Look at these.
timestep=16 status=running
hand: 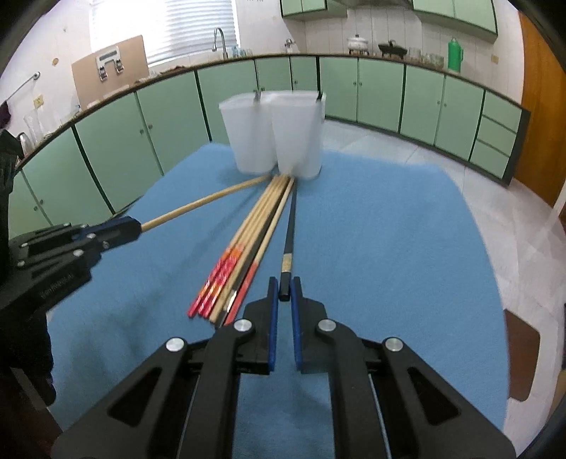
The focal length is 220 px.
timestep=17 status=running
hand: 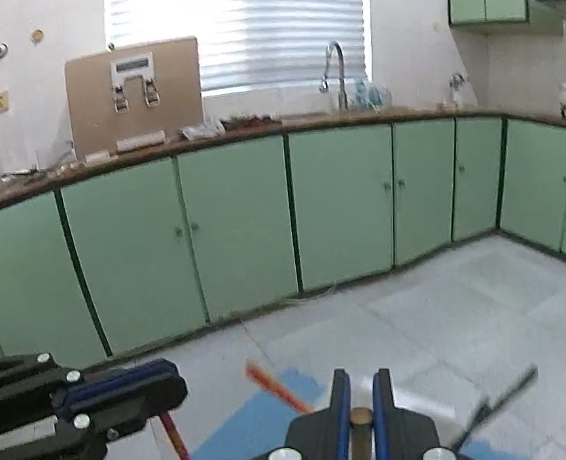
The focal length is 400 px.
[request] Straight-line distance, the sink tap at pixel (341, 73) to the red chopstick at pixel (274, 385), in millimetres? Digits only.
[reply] 1882
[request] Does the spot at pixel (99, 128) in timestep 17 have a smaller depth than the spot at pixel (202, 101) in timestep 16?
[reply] nope
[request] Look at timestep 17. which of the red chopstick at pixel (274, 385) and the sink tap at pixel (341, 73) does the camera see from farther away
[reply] sink tap
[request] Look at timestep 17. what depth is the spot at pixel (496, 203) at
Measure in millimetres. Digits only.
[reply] 2145
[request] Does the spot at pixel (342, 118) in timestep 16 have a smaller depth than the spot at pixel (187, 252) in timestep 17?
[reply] nope
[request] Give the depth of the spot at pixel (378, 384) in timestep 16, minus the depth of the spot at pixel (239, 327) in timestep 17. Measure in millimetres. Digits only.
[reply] -1572
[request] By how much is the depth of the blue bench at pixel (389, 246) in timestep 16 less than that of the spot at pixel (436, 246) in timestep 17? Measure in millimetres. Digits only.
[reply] 1759
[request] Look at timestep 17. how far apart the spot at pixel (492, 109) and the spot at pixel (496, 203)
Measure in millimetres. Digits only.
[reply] 580
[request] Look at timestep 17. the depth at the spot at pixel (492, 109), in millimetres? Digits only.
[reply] 2091
